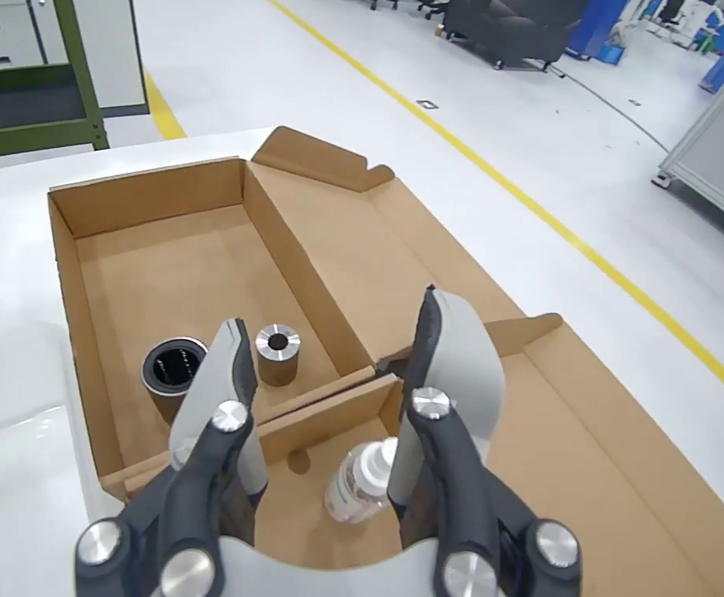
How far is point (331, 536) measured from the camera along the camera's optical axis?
28.5 cm

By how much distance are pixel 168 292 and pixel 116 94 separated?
70.07 inches

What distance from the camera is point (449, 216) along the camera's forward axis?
165.1cm

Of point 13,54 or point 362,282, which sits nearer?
point 362,282

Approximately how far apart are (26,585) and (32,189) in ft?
1.507

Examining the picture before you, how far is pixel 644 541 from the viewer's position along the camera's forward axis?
1.045ft

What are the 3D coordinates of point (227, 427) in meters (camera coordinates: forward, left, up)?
(0.084, 0.032, -0.030)

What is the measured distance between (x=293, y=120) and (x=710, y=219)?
2.559m

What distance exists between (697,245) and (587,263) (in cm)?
94.6

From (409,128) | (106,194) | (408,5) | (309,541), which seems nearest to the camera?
(309,541)

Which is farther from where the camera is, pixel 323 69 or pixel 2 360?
pixel 323 69

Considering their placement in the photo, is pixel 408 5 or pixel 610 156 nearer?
pixel 610 156

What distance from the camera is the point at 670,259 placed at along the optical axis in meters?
1.868

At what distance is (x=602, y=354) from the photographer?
1.328m

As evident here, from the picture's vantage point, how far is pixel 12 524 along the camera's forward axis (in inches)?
9.73

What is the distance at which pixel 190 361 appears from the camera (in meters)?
0.296

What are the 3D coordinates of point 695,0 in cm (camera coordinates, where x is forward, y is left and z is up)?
(573.7, -521.6, 468.1)

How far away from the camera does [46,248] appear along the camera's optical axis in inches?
16.14

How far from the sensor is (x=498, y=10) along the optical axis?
2.982 metres

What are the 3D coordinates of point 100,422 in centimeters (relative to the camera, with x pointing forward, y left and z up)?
(25.4, 19.0, -9.0)

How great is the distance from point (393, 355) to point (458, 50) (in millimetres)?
3858

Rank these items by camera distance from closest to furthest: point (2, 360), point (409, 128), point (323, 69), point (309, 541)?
point (309, 541)
point (2, 360)
point (409, 128)
point (323, 69)

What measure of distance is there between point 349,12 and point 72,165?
378.1 cm
